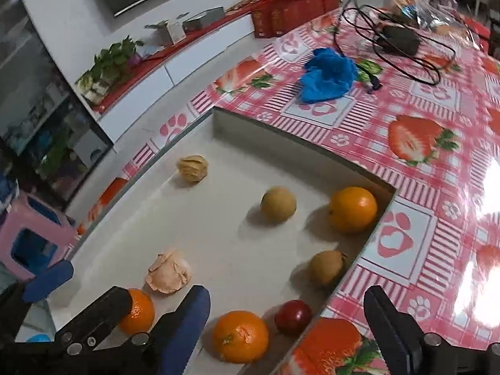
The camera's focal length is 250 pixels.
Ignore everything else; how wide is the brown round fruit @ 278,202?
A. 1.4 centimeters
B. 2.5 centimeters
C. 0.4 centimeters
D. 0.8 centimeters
B. 2.5 centimeters
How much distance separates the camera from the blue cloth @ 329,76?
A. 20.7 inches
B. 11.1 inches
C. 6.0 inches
B. 11.1 inches
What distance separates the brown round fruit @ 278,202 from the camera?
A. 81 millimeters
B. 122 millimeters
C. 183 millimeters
C. 183 millimeters
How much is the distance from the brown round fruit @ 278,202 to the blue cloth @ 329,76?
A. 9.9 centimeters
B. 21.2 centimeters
B. 21.2 centimeters
